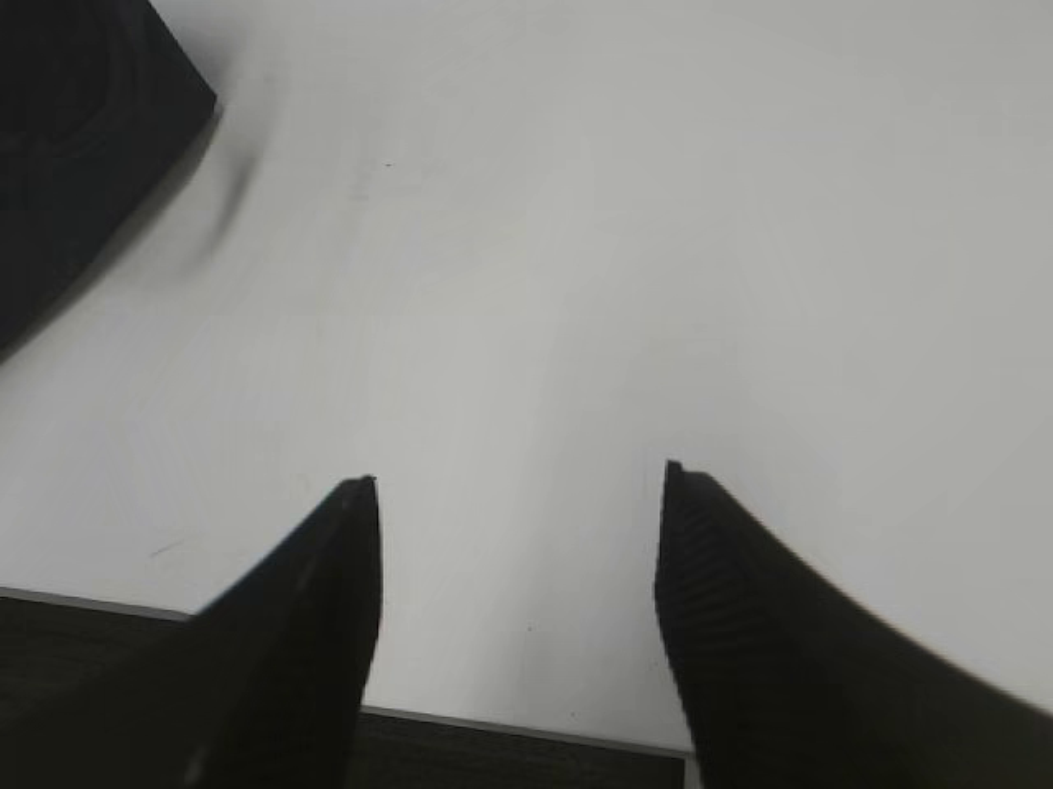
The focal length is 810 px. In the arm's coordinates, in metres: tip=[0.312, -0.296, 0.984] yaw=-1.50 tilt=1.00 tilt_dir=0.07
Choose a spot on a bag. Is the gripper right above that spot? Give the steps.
Bag: pixel (83, 148)
Spot straight below the gripper: (505, 751)
Gap right in the picture ~ -0.200 m
Gap up in the picture ~ 0.252 m
Picture right, in the arm's axes = (cos(yaw), sin(yaw)) = (cos(-1.50), sin(-1.50)) = (0.071, -0.997)
Picture up, in the arm's axes = (-sin(yaw), cos(yaw)) = (0.997, 0.071)
Move = gap right * picture right + gap up * picture up = -0.200 * (0.071, -0.997) + 0.252 * (0.997, 0.071) = (0.237, 0.217) m
New position = tip + move = (0.312, -0.296) + (0.237, 0.217) = (0.549, -0.079) m
Length of the move = sqrt(0.237**2 + 0.217**2) = 0.321 m
Lined up (within 0.02 m)? 0.321 >= 0.02, so no
